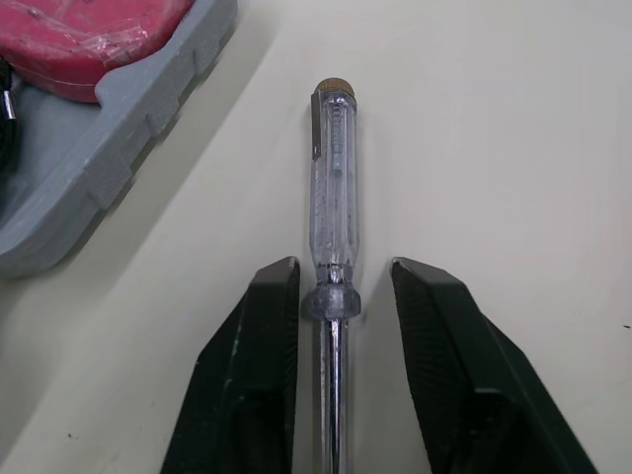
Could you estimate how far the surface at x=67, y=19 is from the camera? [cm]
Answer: 9.9 centimetres.
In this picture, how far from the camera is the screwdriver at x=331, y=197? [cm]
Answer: Maybe 10.0 centimetres.
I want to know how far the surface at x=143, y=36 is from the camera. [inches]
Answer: It's 3.9 inches away.
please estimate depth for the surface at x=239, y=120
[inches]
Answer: I'd say 4.7 inches.
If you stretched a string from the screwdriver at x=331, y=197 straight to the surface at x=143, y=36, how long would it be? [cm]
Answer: That's roughly 6.5 centimetres.
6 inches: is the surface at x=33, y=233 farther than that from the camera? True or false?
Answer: false
